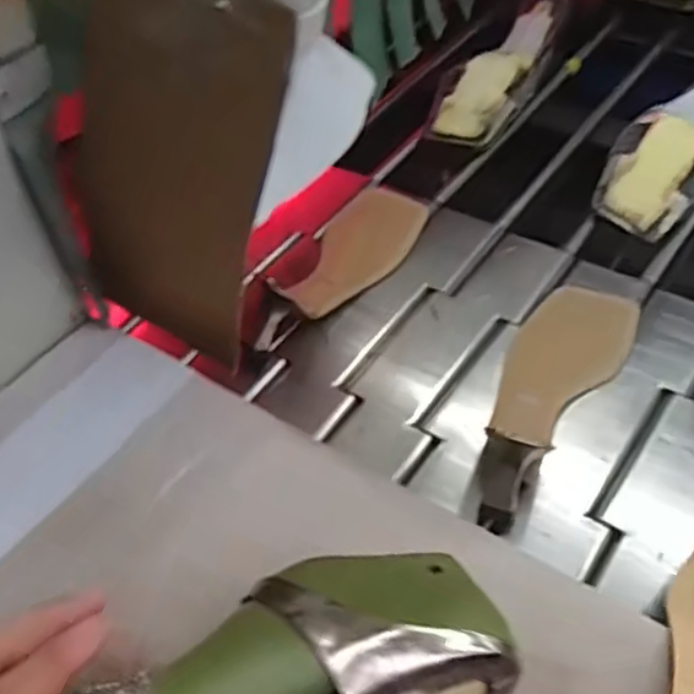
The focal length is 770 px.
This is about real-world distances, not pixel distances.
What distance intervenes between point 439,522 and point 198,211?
242mm

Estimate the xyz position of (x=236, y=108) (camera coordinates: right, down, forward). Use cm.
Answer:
(-6.0, -12.6, 42.0)

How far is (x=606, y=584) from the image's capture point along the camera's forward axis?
458 millimetres

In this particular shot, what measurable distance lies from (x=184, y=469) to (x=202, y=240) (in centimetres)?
13.6

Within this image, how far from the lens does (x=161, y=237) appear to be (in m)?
0.46

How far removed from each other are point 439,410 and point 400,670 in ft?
0.84

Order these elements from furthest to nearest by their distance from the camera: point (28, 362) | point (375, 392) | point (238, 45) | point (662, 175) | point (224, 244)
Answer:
point (662, 175) → point (375, 392) → point (28, 362) → point (224, 244) → point (238, 45)

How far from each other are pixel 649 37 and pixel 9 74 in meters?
0.80

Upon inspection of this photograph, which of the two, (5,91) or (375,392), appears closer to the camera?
(5,91)

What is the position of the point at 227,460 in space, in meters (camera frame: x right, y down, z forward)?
(-0.074, 0.070, 0.469)

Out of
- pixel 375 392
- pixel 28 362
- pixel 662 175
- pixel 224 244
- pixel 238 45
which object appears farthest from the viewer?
pixel 662 175

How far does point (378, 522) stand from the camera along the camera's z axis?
18.57 inches

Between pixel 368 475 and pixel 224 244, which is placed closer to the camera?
pixel 224 244

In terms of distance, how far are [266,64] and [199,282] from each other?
0.428 feet

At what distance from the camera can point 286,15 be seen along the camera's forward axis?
394mm

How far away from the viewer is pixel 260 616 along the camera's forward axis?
34.6cm

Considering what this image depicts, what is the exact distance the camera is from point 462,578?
382mm

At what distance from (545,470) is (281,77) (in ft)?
0.98

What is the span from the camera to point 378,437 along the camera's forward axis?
53.9 centimetres

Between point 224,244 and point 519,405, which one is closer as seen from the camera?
point 224,244

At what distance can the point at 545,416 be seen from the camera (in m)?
0.54

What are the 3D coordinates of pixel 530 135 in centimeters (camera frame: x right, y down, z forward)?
(18.5, -21.4, 82.1)

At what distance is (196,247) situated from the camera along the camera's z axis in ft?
1.50
